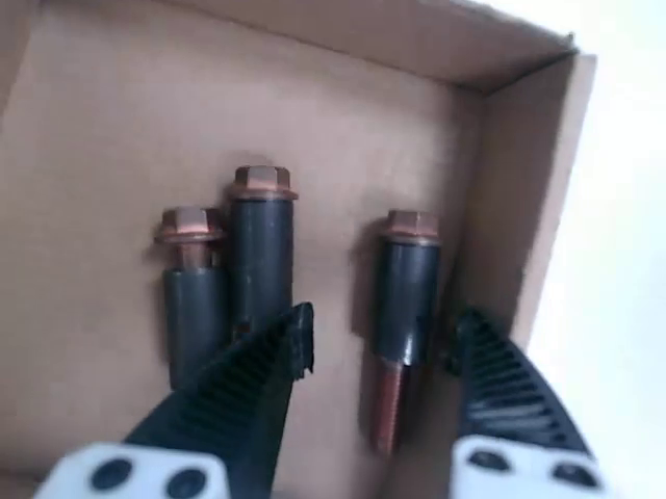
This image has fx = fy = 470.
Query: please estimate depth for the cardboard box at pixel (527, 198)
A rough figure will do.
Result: The depth is 13cm.
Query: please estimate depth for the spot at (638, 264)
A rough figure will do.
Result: The depth is 17cm.
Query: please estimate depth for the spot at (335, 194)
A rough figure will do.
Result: The depth is 15cm.
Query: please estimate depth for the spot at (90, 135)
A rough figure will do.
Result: The depth is 14cm.
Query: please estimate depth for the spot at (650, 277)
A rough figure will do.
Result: The depth is 17cm.
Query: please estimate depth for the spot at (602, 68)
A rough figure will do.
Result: The depth is 17cm.
